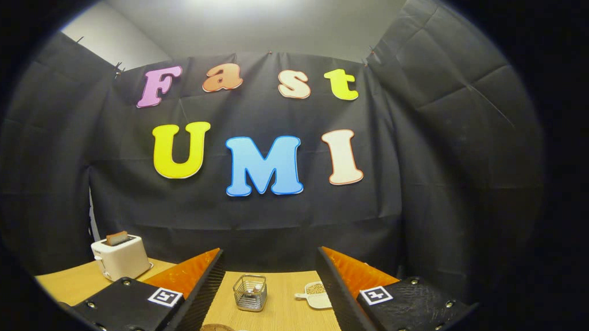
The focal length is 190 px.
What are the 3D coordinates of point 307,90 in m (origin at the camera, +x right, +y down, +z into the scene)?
(0.079, -0.463, 0.947)

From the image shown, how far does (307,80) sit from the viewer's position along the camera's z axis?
96.4cm

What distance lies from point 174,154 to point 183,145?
62 mm

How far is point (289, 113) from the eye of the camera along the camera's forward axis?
0.885 m

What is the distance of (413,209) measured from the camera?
2.266ft

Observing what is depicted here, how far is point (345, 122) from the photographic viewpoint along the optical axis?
90.9 centimetres

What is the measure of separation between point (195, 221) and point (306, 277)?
538 millimetres

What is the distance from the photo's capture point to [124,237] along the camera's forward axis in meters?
0.429

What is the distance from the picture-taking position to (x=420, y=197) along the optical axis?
667mm

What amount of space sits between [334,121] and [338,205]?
46.1cm

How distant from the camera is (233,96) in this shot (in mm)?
870

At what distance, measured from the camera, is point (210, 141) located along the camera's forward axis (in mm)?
802

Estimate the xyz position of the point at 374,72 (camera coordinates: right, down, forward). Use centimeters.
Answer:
(54.3, -70.6, 102.4)

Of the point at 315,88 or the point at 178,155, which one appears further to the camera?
the point at 315,88

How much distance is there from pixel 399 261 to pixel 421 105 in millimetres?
843

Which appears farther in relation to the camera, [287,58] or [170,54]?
[170,54]

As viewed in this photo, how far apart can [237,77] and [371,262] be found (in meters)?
1.294

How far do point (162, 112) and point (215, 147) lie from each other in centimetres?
42.2

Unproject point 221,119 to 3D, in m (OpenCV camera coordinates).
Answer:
(-0.340, -0.261, 0.829)

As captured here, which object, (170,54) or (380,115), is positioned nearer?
(380,115)

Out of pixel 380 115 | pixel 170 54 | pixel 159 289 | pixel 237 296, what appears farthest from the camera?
pixel 170 54

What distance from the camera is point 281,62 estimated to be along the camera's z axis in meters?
0.969

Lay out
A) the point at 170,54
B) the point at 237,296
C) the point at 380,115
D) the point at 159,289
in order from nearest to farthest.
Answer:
the point at 159,289 < the point at 237,296 < the point at 380,115 < the point at 170,54
